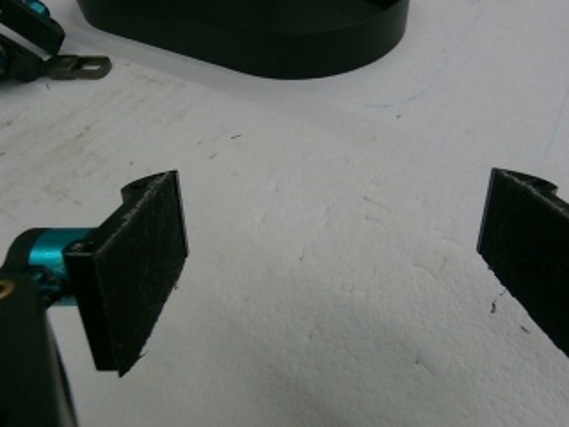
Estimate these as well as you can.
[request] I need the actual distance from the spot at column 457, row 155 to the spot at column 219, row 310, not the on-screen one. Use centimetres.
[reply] About 13.5 cm, straight-line.
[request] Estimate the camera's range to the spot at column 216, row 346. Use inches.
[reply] 5.5 in.
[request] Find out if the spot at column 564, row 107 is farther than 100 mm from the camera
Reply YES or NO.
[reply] YES
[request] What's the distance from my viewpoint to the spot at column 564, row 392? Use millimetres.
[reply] 117 mm from the camera.
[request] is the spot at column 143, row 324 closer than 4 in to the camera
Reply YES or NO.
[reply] YES
